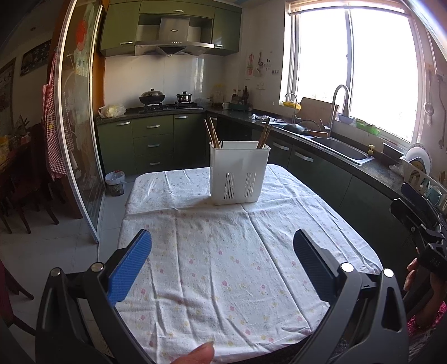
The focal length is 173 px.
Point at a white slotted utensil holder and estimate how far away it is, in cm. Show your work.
Position in the image: (240, 175)
Edge pixels: (239, 202), (240, 140)
Apparent size = √((240 - 239)² + (202 - 140)²) = 62 px
Physical size ≈ 16.5 cm
Distance from the camera = focal length × physical size / apparent size = 173 × 16.5 / 62 = 46.0 cm
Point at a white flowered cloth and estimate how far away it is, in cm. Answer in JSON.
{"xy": [223, 265], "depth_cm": 29.6}
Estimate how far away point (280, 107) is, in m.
1.627
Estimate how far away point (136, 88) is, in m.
1.847
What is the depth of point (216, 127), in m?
1.763
